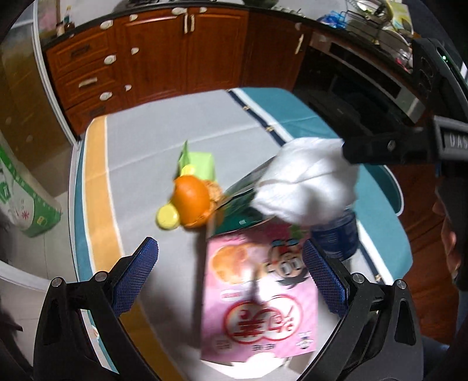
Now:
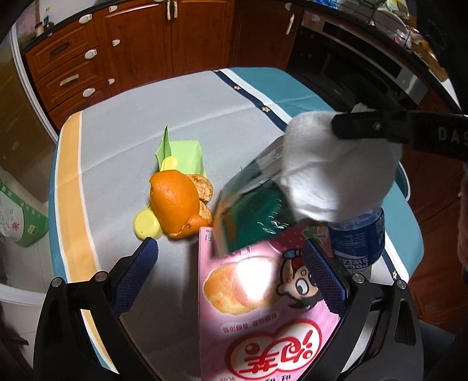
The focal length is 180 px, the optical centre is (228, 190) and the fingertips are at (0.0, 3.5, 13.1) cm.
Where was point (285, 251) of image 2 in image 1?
[274, 240]
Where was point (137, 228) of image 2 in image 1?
[159, 219]
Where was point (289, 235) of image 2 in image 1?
[278, 229]
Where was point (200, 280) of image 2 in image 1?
[208, 256]
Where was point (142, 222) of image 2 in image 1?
[164, 214]
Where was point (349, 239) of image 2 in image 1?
[325, 237]
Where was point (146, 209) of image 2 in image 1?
[167, 205]
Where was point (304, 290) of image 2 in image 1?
[288, 271]
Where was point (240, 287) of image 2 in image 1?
[238, 263]
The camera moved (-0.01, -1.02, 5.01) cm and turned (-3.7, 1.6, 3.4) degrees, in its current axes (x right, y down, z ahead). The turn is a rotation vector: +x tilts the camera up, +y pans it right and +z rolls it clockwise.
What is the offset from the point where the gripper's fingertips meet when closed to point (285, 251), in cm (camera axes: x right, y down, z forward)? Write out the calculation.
Match in image 1: (274, 240)
Lens distortion: too large to triangulate
Depth by eye ~ 12.7 cm
Right of the camera ~ 4.4 cm
Down from the camera ~ 4.6 cm
From the fingertips = (right, down, depth) - fingertips = (4.4, 4.6, 12.7) - (0.0, 3.5, 13.1) = (4.4, 1.1, -0.4) cm
Would closing now pinch that exact spot? maybe
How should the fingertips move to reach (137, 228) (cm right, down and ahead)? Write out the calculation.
Match in image 1: (159, 219)
Lens distortion: too large to triangulate
Depth by eye ~ 15.3 cm
Right of the camera ~ -8.7 cm
Down from the camera ~ 3.6 cm
From the fingertips = (right, down, depth) - fingertips = (-8.7, 3.6, 15.3) - (0.0, 3.5, 13.1) = (-8.7, 0.1, 2.2) cm
Would closing now pinch that exact spot? no
